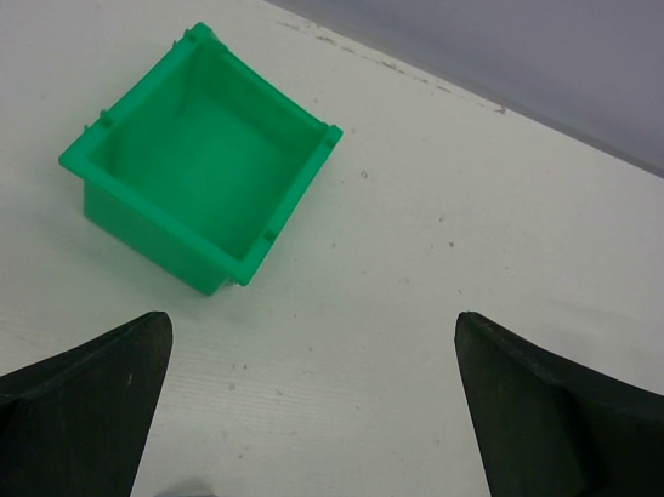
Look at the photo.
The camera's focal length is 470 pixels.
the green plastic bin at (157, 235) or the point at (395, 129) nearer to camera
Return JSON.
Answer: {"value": "green plastic bin at (157, 235)"}
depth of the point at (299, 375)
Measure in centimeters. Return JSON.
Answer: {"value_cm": 34.9}
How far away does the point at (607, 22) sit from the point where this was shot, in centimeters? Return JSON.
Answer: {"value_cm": 52.0}
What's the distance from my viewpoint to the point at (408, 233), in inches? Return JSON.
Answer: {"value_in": 17.6}
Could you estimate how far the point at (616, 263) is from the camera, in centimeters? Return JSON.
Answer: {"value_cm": 57.8}
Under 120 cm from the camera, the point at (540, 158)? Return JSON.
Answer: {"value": true}
